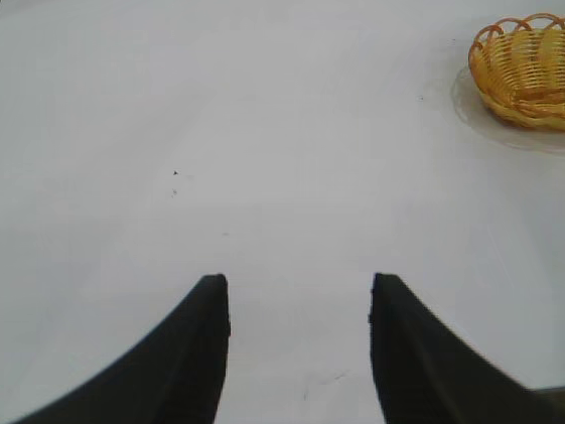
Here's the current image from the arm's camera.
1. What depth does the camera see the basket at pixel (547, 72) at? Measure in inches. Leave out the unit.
18.3
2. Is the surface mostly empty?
Yes, most of the surface is bare.
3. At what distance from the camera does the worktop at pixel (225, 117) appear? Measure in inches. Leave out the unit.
18.8
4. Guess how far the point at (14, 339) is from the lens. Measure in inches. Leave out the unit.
14.6
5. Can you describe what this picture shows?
Two dark gripper fingers reach over a mostly bare white surface, with a yellowish-brown woven basket partly visible in the top right corner.
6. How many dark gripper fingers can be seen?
There are two dark gripper fingers.
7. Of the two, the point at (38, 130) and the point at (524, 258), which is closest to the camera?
point at (524, 258)
